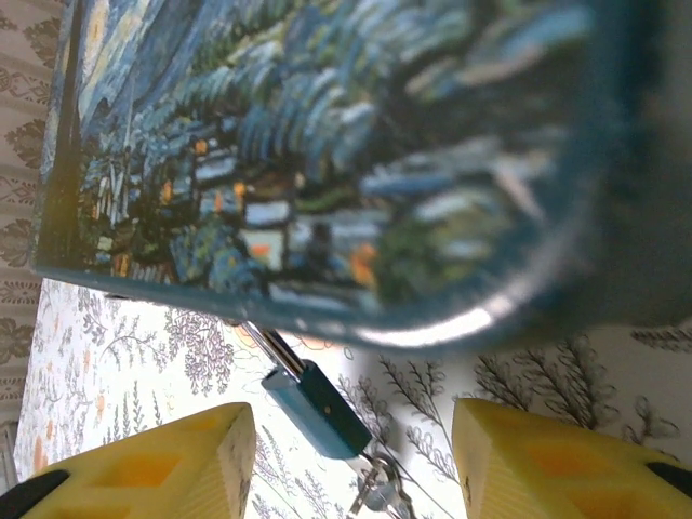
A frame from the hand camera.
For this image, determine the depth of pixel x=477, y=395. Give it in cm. 10.0 centimetres
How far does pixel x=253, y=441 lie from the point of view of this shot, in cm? 9.4 centimetres
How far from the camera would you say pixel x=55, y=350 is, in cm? 43.5 centimetres
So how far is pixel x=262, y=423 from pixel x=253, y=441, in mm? 71 millimetres
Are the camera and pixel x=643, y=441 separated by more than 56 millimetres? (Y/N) Y
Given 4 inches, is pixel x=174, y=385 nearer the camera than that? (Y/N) N
